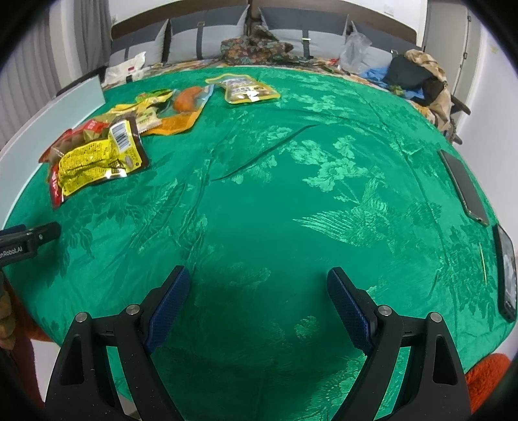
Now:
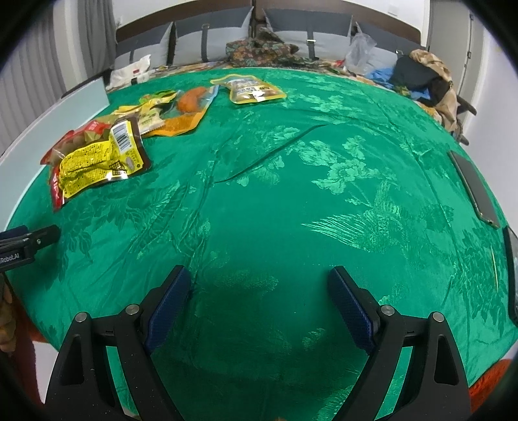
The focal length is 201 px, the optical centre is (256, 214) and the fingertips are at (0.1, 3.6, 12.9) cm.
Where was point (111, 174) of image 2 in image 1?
[110, 172]
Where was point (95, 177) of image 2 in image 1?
[94, 175]
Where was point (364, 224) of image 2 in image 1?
[351, 220]
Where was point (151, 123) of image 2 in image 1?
[148, 123]
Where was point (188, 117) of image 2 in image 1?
[184, 117]
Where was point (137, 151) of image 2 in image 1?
[135, 150]
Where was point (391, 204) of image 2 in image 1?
[379, 201]
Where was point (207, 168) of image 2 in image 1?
[204, 167]
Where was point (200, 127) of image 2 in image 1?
[196, 126]
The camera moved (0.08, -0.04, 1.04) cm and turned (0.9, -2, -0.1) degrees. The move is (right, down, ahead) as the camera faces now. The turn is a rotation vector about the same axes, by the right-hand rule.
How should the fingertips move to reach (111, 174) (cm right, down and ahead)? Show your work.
Match in image 1: (110, 172)
Lens distortion: too large to triangulate
Depth by eye ≈ 17.6 cm
Right of the camera ≈ -16.1 cm
Down from the camera ≈ -4.5 cm
Offset = (right, down, depth) - fingertips = (-16.1, -4.5, 17.6) - (0.1, 3.6, 12.9) = (-16.2, -8.1, 4.7) cm
If I closed now, would that point be between the fingertips? no
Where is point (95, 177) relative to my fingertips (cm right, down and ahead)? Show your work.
Match in image 1: (94, 175)
Lens distortion: too large to triangulate
Depth by eye ≈ 17.0 cm
Right of the camera ≈ -18.3 cm
Down from the camera ≈ -4.2 cm
Offset = (right, down, depth) - fingertips = (-18.3, -4.2, 17.0) - (0.1, 3.6, 12.9) = (-18.4, -7.8, 4.1) cm
If I closed now, would that point be between the fingertips? no
